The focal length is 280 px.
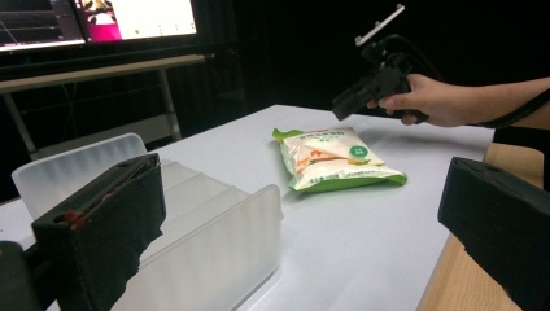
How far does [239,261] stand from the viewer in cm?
19.5

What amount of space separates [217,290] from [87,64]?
1.137 metres

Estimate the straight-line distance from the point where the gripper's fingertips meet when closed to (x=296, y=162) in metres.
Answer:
0.274

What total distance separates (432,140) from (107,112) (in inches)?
71.25

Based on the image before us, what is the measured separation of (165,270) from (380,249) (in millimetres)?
191

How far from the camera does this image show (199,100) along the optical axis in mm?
2278

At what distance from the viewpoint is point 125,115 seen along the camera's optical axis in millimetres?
1793

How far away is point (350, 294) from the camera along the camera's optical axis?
216mm

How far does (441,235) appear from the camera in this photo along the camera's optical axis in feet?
0.874

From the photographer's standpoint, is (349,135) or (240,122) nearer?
(349,135)

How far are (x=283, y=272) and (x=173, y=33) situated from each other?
5.803 ft

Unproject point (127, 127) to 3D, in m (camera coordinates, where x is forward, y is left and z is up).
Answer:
(1.754, 0.922, 0.177)

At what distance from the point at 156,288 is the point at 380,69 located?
40.5 centimetres

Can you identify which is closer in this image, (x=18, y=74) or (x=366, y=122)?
(x=366, y=122)

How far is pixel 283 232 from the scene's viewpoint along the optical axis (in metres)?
0.292

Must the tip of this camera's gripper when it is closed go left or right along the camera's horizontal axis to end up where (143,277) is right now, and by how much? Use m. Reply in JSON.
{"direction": "left", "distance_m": 0.076}

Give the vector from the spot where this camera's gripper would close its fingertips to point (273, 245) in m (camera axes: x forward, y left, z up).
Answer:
(0.109, 0.011, -0.064)

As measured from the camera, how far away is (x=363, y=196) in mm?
340

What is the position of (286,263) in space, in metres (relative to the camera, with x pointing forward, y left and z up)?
(0.252, -0.010, -0.097)

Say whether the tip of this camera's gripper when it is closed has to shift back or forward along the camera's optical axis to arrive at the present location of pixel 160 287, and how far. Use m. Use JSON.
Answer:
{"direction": "forward", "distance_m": 0.036}

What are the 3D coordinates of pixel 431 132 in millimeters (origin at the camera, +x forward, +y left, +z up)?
(513, -286, 42)

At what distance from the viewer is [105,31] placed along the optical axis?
145.5cm

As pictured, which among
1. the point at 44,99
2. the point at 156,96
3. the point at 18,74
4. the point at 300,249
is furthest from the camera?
the point at 156,96

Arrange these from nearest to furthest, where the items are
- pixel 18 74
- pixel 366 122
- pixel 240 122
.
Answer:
pixel 366 122 < pixel 240 122 < pixel 18 74

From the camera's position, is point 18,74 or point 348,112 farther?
point 18,74

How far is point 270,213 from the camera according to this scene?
20.5 cm

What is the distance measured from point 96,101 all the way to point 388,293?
1896mm
